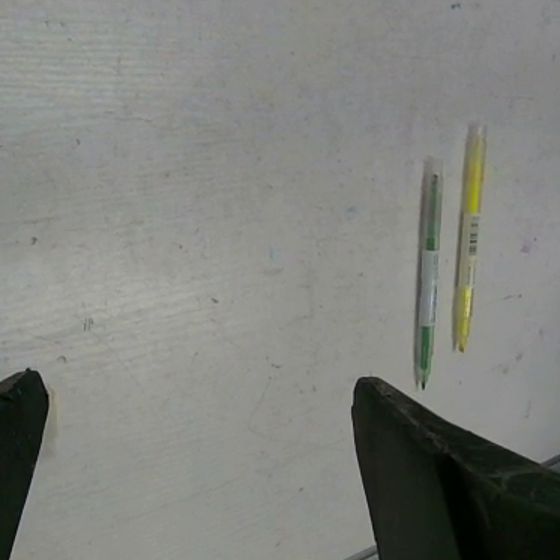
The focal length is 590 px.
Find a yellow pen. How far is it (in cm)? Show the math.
Pixel: (473, 174)
Edge pixels: (459, 348), (477, 126)
Size in the image = √((477 − 459)² + (348 − 126)²) = 223 px
Real size ≈ 14.3 cm
Distance = focal length × real size / size in the image = 590 × 14.3 / 223 = 37.8 cm
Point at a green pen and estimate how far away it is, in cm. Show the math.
Pixel: (433, 165)
Edge pixels: (423, 388), (434, 158)
Size in the image = √((434 − 423)² + (388 − 158)²) = 230 px
Real size ≈ 14.6 cm
Distance = focal length × real size / size in the image = 590 × 14.6 / 230 = 37.5 cm
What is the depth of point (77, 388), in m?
0.277
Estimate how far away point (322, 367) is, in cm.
34.7
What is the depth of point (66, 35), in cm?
23.8
